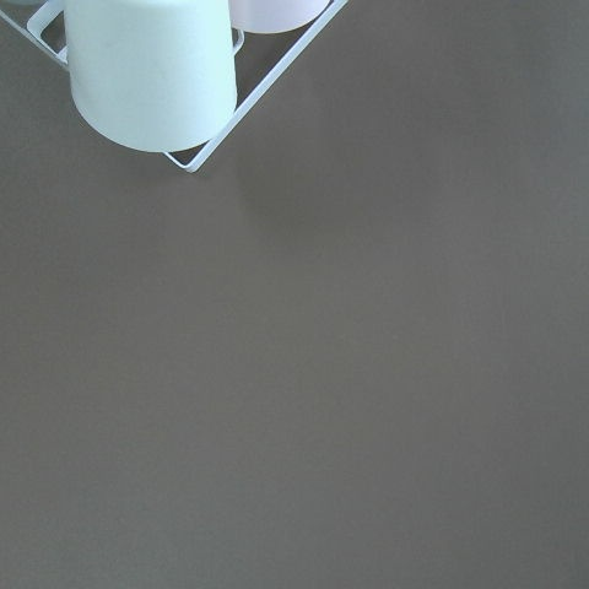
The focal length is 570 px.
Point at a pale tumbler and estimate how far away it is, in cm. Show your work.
Position in the image: (150, 61)
Opposite edges: (70, 76), (234, 76)
Size in the image = 234 − 70 = 164 px
Real size ≈ 6.4 cm
Depth = focal length × real size / size in the image = 570 × 6.4 / 164 = 22.2 cm
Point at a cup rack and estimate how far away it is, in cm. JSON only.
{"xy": [38, 23], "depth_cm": 30.3}
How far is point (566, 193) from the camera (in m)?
0.34
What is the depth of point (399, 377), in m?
0.33
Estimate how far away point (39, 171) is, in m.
0.31
